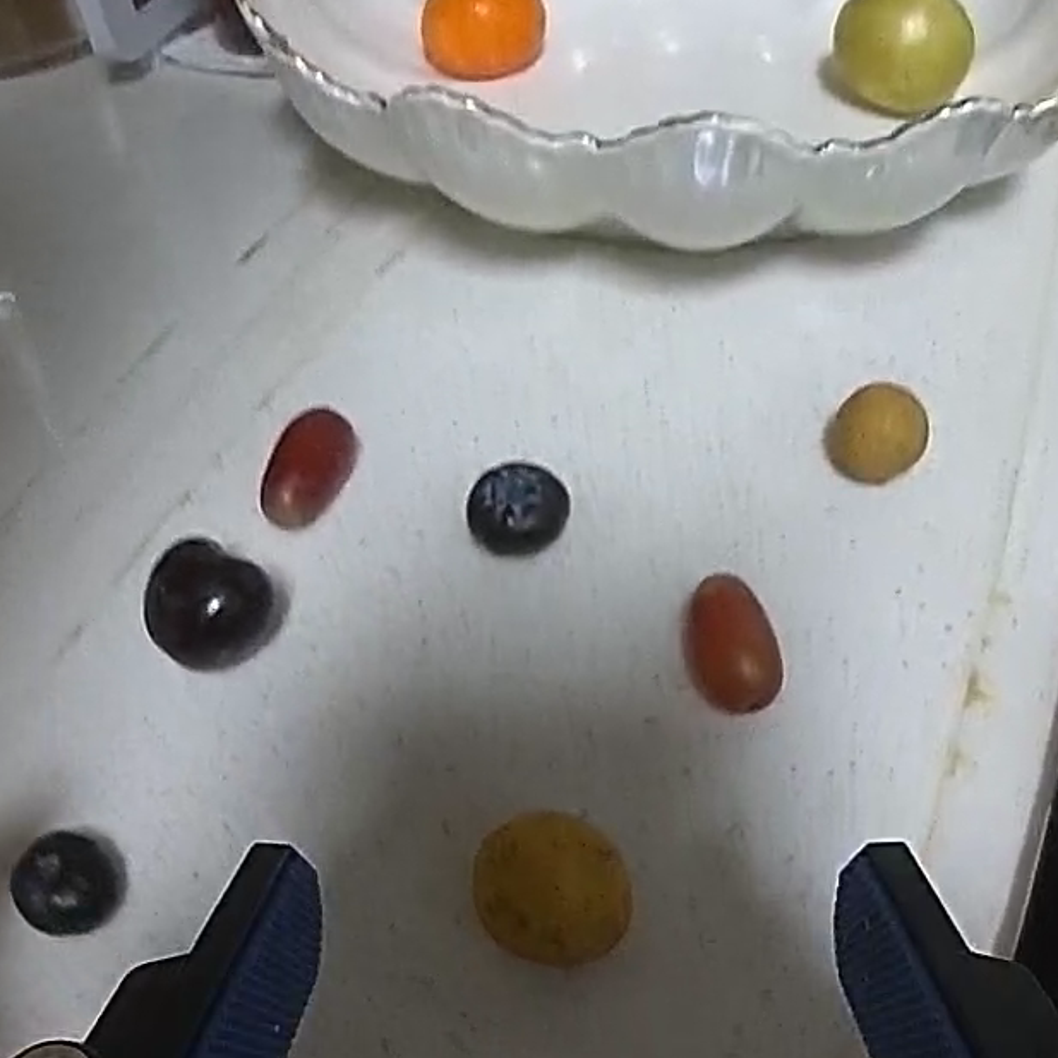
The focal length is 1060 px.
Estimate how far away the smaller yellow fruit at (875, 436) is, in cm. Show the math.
True size ≈ 2.5 cm
Edge pixels: (839, 474), (916, 396)
Size in pixels = √((916 − 839)² + (474 − 396)²) = 110 px
Depth = focal length × true size ÷ size in pixels = 1060 × 2.5 ÷ 110 = 24.1 cm
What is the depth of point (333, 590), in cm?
23.0
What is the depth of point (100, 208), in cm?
34.1
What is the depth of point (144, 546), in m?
0.242
